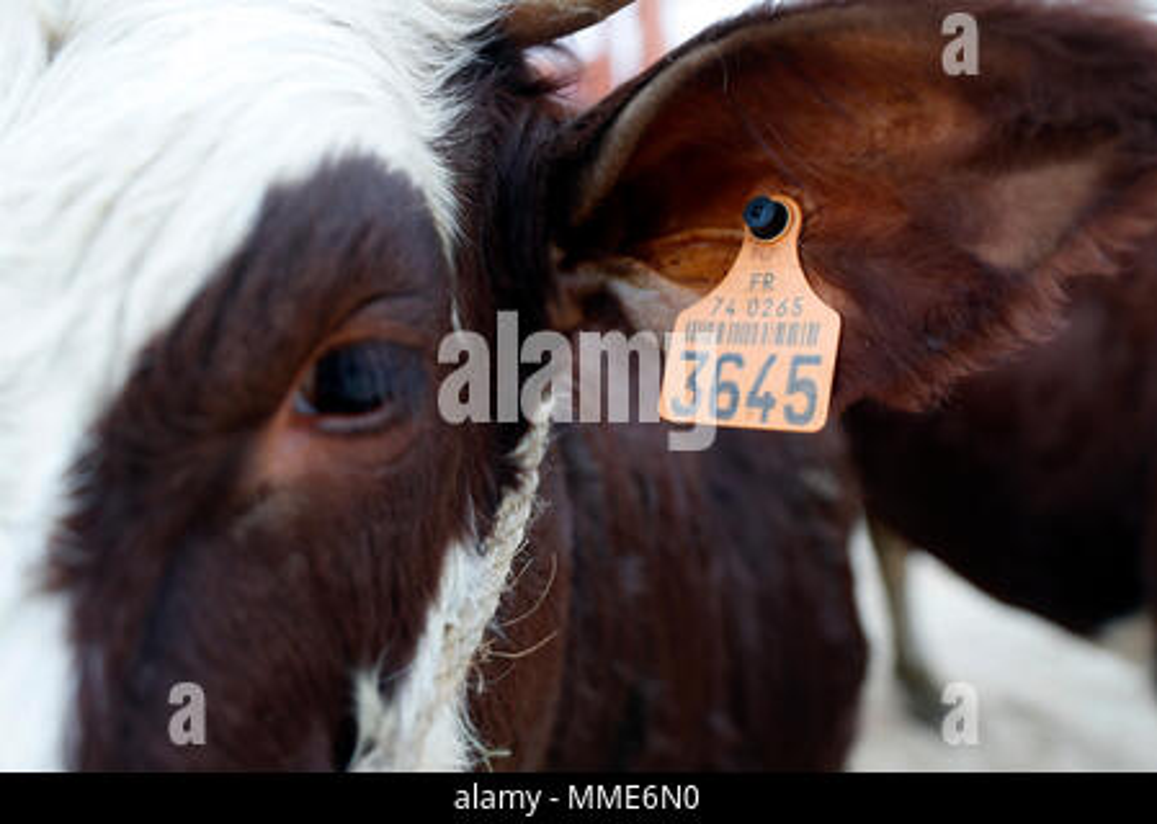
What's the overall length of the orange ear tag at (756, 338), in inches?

The estimate for the length of the orange ear tag at (756, 338) is 2.8 inches.

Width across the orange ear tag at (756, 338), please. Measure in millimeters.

Side to side, the width of the orange ear tag at (756, 338) is about 48 millimeters.

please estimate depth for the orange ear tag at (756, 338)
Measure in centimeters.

The distance between the lens and the orange ear tag at (756, 338) is 57.1 centimeters.

